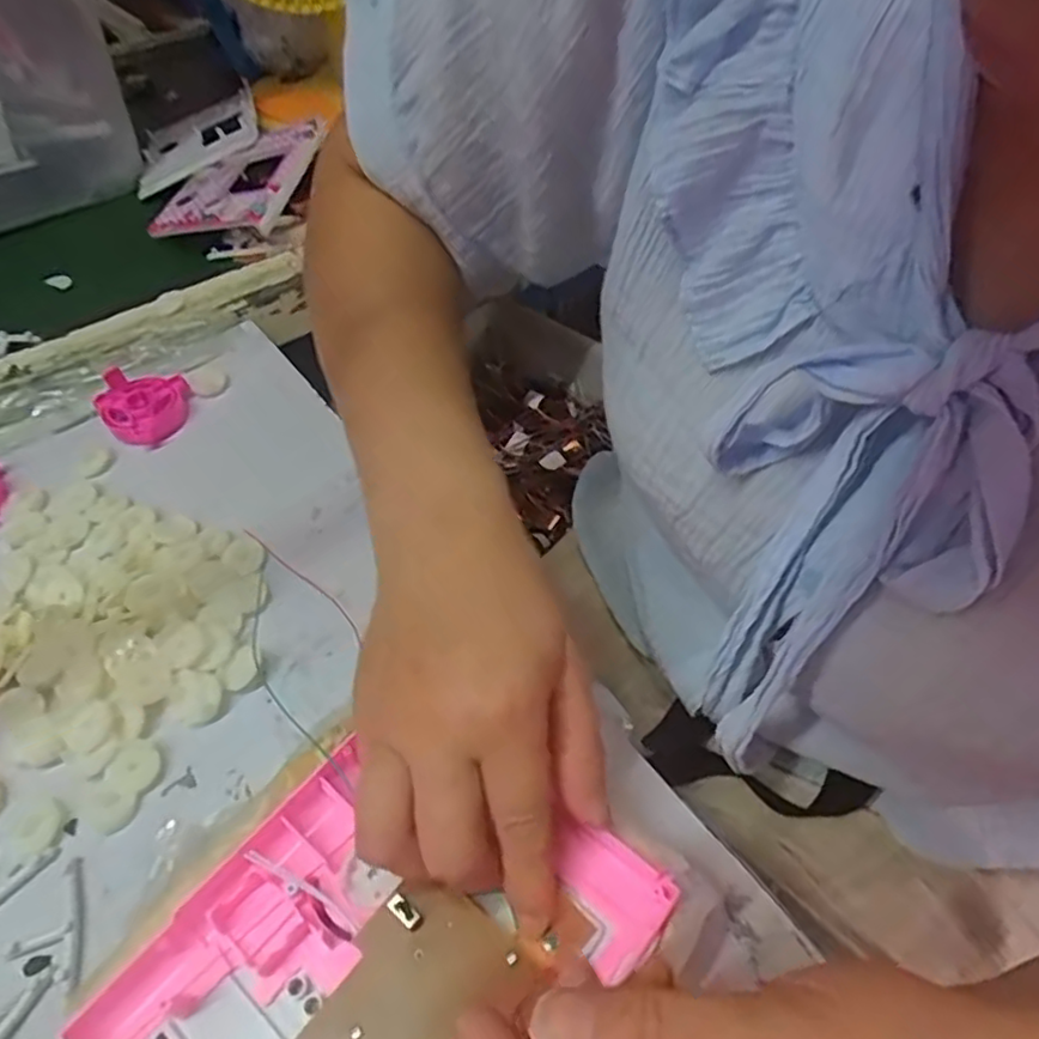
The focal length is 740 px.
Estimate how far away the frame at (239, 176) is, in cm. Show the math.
Edge pixels: (148, 234), (324, 131)
Actual span: about 16.8 cm
Span in pixels = sqrt((324 - 148)^2 + (234 - 131)^2) = 204 px
Distance = focal length * actual span / span in pixels = 740 * 16.8 / 204 = 60.9 cm
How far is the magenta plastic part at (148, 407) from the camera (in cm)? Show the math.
Edge pixels: (92, 403), (190, 403)
Actual span: about 6.3 cm
Span in pixels = 190 - 92 = 98 px
Distance = focal length * actual span / span in pixels = 740 * 6.3 / 98 = 47.6 cm
